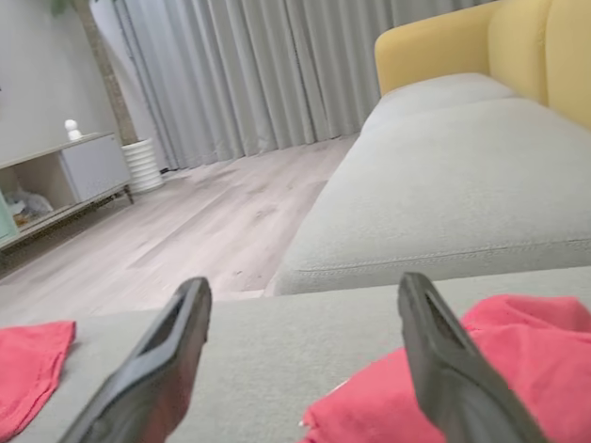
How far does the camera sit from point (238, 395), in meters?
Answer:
~0.32 meters
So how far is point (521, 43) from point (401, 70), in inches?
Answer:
~46 inches
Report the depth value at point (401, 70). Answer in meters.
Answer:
~2.72 meters
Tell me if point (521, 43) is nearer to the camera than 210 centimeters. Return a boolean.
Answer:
True
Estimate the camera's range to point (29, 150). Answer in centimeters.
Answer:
~286 centimeters
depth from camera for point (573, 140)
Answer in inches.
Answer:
~33 inches
